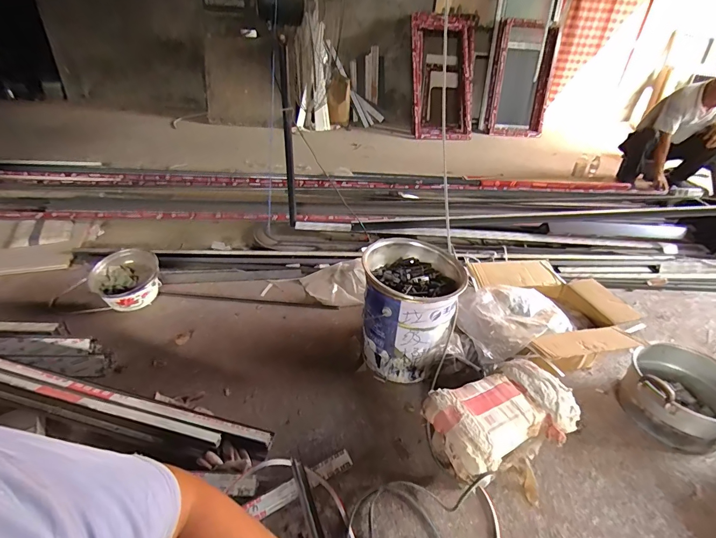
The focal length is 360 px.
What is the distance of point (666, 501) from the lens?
901 millimetres

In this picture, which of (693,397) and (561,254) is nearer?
(693,397)

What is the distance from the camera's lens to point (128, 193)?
2.44 m

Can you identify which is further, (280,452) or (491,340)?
(491,340)

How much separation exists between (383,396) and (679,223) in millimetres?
2197

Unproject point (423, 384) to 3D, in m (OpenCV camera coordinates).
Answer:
(0.210, 0.370, 1.162)

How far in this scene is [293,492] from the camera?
84.8 centimetres

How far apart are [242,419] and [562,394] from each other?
854 millimetres

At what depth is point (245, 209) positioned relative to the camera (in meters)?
2.06

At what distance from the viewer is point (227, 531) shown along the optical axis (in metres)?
0.39

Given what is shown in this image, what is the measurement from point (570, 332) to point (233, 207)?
177.5 centimetres

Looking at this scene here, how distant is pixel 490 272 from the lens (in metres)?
1.38

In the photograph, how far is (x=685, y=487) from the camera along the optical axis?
0.93 metres

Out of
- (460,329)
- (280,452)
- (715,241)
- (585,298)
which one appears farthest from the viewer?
(715,241)

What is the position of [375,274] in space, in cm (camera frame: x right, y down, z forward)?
(5.4, 1.6, 112.1)

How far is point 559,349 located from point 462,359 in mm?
265

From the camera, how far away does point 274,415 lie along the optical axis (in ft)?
3.44

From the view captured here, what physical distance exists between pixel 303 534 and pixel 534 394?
2.070 ft

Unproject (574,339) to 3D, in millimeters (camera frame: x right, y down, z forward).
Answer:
(645, 210, 1081)

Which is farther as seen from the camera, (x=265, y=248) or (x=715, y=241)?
(x=715, y=241)

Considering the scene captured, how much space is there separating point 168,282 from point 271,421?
0.88 m

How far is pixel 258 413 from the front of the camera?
1.05 meters

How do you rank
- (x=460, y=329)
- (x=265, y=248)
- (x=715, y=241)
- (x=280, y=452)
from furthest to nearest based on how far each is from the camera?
(x=715, y=241) → (x=265, y=248) → (x=460, y=329) → (x=280, y=452)
